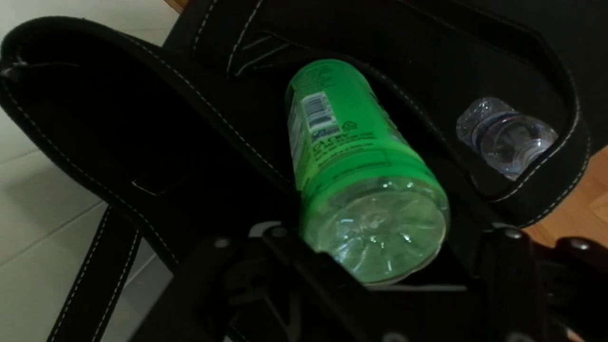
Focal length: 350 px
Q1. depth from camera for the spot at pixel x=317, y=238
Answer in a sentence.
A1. The estimated depth of the spot at pixel x=317, y=238 from the camera is 5.7 inches.

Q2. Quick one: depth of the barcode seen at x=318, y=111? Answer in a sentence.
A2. The range from the camera to the barcode seen at x=318, y=111 is 7.5 inches.

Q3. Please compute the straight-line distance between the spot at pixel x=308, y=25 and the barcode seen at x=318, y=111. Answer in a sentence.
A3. The distance from the spot at pixel x=308, y=25 to the barcode seen at x=318, y=111 is 12.6 inches.

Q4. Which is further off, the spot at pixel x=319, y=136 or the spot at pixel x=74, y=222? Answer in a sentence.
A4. For the spot at pixel x=319, y=136 versus the spot at pixel x=74, y=222, the deeper object is the spot at pixel x=74, y=222.

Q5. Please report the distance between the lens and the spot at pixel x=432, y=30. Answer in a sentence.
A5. The spot at pixel x=432, y=30 is at a depth of 17.2 inches.

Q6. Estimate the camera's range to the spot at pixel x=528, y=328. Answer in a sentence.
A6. The photo places the spot at pixel x=528, y=328 at a depth of 2.8 inches.

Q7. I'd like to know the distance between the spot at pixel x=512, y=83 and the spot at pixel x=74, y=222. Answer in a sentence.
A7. The segment joining the spot at pixel x=512, y=83 and the spot at pixel x=74, y=222 has a length of 21.0 inches.

